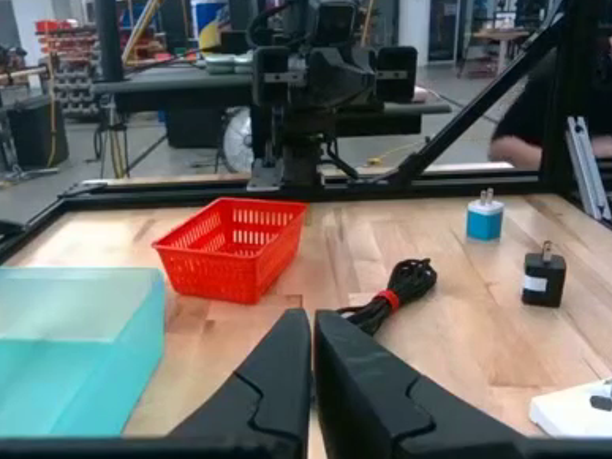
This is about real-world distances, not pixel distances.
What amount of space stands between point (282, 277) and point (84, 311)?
0.678 feet

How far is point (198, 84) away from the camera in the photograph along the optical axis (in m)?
1.039

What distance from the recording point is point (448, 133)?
29.95 inches

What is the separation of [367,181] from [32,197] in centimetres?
302.3

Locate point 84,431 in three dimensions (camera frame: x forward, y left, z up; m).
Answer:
(0.303, 0.138, -0.125)

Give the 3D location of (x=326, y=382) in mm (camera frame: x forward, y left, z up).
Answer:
(88, -3, -26)

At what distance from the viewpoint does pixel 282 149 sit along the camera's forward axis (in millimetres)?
744

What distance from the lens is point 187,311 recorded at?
1.649ft

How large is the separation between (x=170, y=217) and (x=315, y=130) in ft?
0.822

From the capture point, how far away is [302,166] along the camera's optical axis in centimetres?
76.0

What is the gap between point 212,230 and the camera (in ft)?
2.036

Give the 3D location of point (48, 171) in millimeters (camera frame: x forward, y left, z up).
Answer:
(3589, 1882, 422)

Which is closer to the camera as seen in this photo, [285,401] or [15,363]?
[285,401]

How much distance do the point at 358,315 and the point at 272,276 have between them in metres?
0.123

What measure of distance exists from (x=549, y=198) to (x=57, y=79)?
370.4cm

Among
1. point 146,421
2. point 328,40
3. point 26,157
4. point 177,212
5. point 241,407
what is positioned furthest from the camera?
point 26,157

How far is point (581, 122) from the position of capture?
0.730m

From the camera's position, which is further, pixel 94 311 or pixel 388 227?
pixel 388 227

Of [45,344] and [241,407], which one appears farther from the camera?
[45,344]

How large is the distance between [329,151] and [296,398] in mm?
716

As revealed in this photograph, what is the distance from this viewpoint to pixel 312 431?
33.8 cm

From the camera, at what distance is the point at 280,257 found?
0.552 metres

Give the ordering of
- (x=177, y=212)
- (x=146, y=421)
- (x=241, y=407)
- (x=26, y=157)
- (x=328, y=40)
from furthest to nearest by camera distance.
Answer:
(x=26, y=157) > (x=177, y=212) > (x=328, y=40) > (x=146, y=421) > (x=241, y=407)
